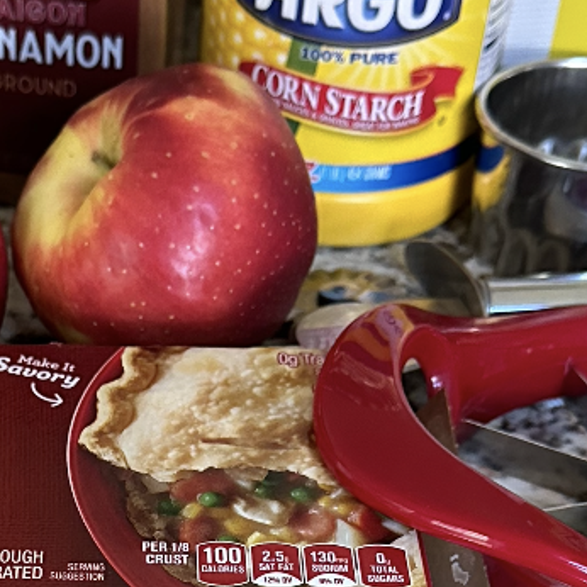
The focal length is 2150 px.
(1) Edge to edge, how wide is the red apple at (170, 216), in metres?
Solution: Around 0.073 m, I'd say.
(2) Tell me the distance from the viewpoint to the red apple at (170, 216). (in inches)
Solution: 19.8 in, roughly.
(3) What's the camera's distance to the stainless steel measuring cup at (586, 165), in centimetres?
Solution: It's 54.5 cm away.
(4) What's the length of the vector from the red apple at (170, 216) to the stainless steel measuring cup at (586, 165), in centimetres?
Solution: I get 11.7 cm.
